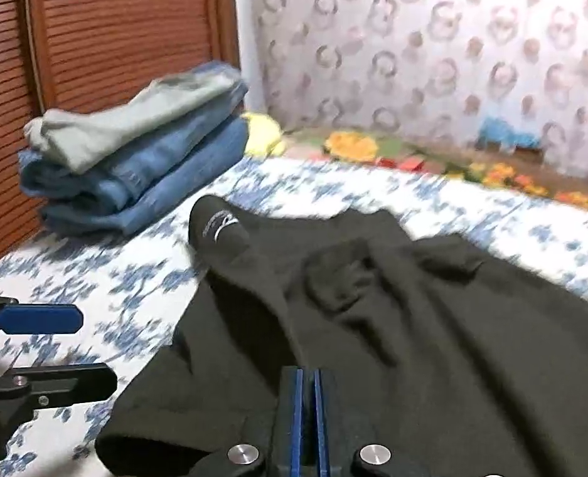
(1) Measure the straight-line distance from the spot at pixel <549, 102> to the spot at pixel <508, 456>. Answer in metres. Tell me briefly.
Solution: Roughly 2.05 m in a straight line.
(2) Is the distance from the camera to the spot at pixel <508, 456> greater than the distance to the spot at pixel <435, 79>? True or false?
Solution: False.
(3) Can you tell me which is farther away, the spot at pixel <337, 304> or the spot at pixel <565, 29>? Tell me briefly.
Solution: The spot at pixel <565, 29> is the farther one.
